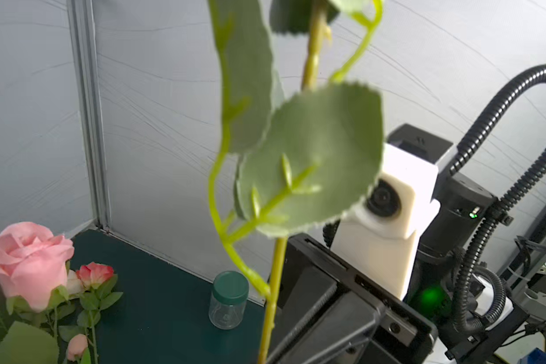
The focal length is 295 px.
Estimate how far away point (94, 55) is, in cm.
67.2
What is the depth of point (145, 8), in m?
0.598
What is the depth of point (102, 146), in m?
0.778
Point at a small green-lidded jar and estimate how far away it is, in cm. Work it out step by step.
Location: (229, 298)
Edge pixels: (211, 297), (246, 303)
Span in the image = sqrt((246 - 211)^2 + (303 - 297)^2) = 36 px
Real span ≈ 8.0 cm
Depth = focal length * real span / span in the image = 295 * 8.0 / 36 = 65.6 cm
